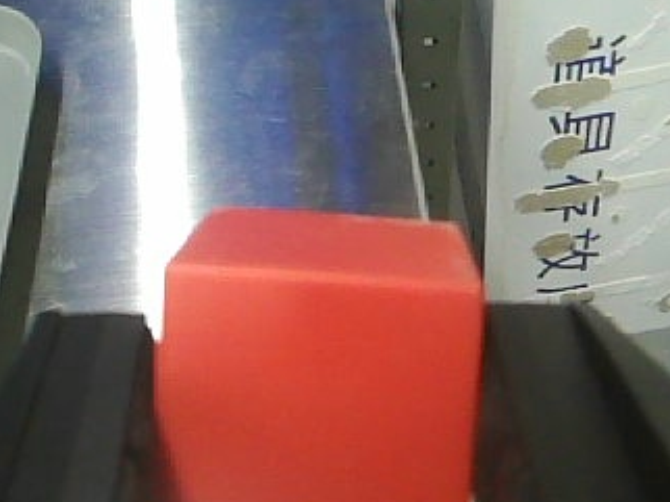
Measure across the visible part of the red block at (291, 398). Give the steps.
Real span ≈ 3.0 cm
Edges: (156, 388), (474, 412)
Apparent span = √((474 - 156)² + (412 - 388)²) = 319 px
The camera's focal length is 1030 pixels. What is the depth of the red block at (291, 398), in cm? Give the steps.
Depth = focal length · real span / apparent span = 1030 · 3.0 / 319 = 9.7 cm
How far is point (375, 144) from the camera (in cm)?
36.6
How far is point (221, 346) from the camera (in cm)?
9.8
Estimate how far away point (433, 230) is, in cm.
11.7
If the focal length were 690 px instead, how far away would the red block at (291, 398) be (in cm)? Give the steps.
Depth = focal length · real span / apparent span = 690 · 3.0 / 319 = 6.5 cm
